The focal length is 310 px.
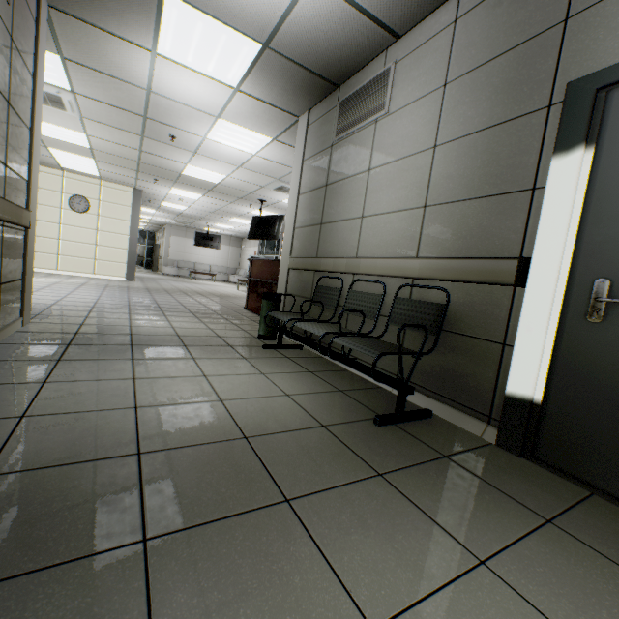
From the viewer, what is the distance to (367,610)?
848mm

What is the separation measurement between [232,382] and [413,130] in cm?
269

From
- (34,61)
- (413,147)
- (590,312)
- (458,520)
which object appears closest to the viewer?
(458,520)

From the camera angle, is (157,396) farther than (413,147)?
No

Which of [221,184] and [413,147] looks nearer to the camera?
[413,147]

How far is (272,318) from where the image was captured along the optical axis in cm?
418

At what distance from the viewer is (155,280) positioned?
13250mm

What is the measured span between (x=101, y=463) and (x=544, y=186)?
8.96 ft

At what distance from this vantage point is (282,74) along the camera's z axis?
12.3 feet

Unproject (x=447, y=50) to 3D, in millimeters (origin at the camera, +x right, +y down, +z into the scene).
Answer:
(1124, -2109, 2523)

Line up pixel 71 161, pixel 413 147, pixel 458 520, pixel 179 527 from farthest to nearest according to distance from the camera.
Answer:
pixel 71 161, pixel 413 147, pixel 458 520, pixel 179 527

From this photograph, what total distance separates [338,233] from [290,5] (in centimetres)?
210

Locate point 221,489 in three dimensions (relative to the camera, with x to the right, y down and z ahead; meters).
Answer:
(-0.35, 0.72, 1.24)

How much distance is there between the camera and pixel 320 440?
173 cm

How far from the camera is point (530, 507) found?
1394 millimetres

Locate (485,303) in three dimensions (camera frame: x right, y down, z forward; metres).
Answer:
(1.20, -0.04, 2.12)

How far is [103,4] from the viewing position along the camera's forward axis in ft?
10.0

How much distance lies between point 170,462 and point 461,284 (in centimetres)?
213

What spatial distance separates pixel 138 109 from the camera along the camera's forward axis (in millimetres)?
5121

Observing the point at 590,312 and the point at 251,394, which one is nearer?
the point at 590,312

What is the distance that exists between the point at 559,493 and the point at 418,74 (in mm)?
3265

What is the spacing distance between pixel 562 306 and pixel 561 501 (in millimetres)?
990

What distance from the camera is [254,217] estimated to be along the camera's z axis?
35.2ft
